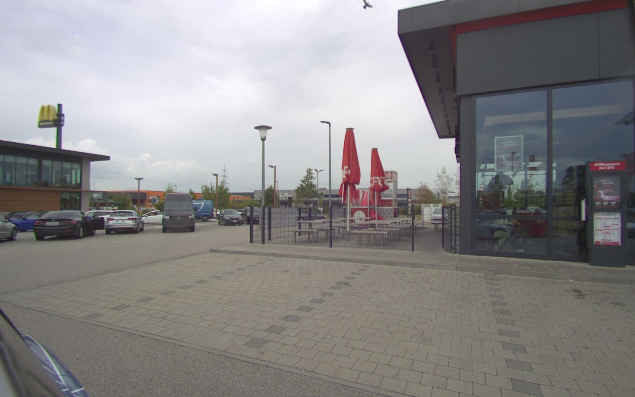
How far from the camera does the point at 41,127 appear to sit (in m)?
61.5

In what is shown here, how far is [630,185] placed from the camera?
699 cm

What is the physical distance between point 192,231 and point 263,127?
506 inches

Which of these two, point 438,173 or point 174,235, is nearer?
point 174,235

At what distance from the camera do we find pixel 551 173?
7872 millimetres

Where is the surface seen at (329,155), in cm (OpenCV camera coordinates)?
(93, -218, 1784)

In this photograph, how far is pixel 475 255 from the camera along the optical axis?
8.12 meters

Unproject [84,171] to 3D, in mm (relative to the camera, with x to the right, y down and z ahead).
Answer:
(-33863, -3795, 49007)

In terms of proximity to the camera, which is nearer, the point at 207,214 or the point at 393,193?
the point at 393,193

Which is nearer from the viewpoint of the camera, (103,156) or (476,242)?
(476,242)

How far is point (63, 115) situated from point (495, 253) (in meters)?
74.0

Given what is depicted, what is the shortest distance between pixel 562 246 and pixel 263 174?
35.6ft

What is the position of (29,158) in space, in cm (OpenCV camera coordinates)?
(-3687, -488, 4297)

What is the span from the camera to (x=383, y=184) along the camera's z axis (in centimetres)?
1647

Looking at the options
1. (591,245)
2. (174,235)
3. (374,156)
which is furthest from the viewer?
(174,235)

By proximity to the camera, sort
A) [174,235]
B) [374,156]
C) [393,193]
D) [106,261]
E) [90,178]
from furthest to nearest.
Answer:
[90,178] > [393,193] > [174,235] > [374,156] > [106,261]

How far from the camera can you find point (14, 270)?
24.7 ft

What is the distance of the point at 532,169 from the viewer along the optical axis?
2944 cm

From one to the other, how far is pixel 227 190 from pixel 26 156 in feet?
84.9

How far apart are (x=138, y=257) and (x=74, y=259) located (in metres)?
1.94

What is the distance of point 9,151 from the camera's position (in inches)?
1613

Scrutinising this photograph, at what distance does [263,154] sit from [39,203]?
47.2 meters

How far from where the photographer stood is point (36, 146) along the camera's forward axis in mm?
42114
